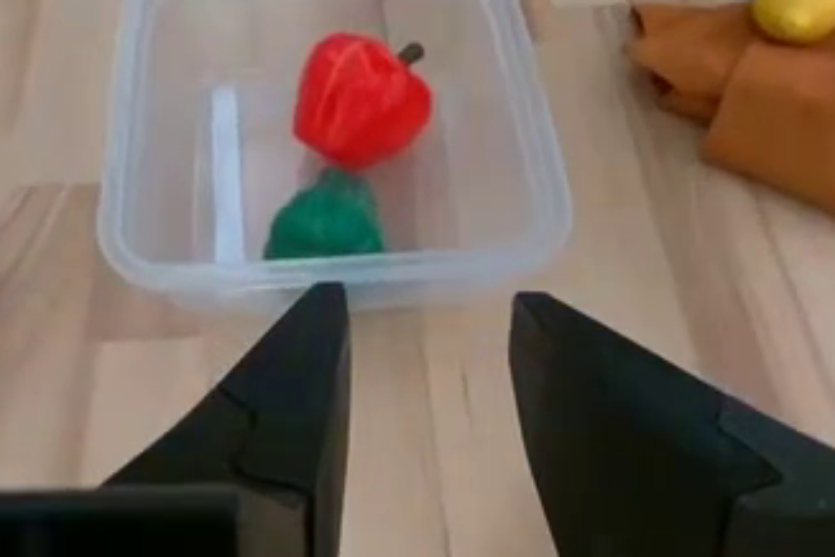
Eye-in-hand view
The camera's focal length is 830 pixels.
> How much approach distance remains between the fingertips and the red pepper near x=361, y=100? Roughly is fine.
0.25 metres
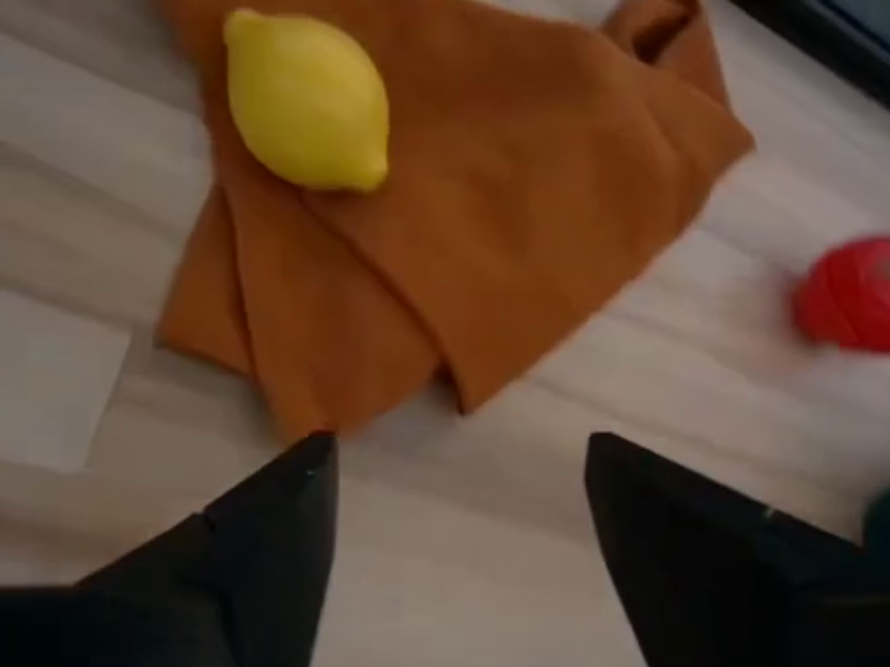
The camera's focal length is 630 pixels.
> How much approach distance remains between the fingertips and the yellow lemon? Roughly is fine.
0.09 metres
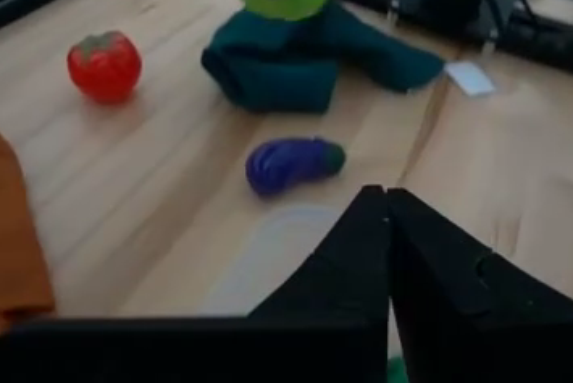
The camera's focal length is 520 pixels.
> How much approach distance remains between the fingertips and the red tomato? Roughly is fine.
0.29 metres
